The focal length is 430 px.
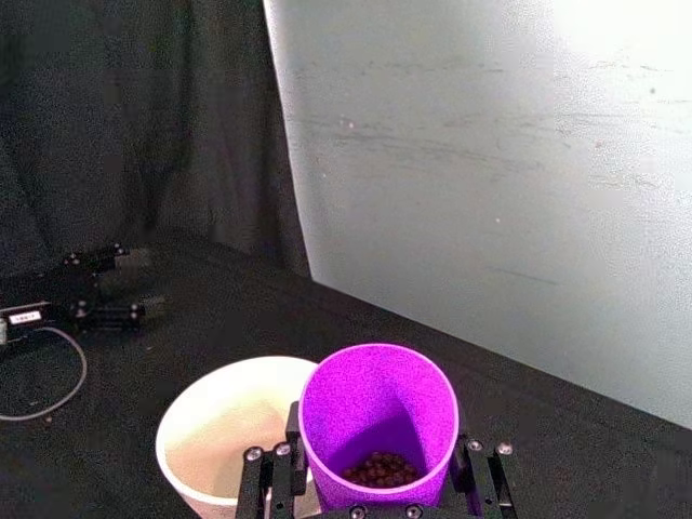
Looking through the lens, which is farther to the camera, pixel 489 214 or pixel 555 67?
pixel 489 214

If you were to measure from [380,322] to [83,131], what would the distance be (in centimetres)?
65.9

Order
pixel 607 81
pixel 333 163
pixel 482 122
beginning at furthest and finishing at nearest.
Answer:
pixel 333 163
pixel 482 122
pixel 607 81

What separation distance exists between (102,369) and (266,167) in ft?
1.87

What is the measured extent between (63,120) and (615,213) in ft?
3.02

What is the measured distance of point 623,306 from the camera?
0.65 metres

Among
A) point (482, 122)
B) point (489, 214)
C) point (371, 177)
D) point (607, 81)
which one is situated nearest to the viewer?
point (607, 81)

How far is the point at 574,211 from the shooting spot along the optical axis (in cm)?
64.3

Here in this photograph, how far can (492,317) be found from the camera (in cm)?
80.5

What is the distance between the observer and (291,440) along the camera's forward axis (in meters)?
0.14

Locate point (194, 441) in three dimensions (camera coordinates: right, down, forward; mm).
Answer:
(-114, 137, 319)

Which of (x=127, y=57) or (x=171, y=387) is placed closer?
(x=171, y=387)

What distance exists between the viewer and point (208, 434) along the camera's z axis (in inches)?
13.12

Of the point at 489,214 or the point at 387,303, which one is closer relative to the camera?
the point at 489,214

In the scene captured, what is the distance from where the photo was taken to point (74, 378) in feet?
1.51

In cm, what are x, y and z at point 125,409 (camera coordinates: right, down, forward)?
(-21.7, 14.8, 41.8)

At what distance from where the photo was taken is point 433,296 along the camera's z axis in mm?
884

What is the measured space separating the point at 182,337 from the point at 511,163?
55.4 cm

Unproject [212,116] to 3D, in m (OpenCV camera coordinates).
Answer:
(-0.278, -0.302, 0.889)

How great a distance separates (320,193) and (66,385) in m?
0.67

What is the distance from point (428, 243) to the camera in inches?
33.17

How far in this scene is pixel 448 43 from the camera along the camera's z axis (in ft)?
2.24

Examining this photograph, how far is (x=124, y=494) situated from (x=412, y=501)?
12.20 inches
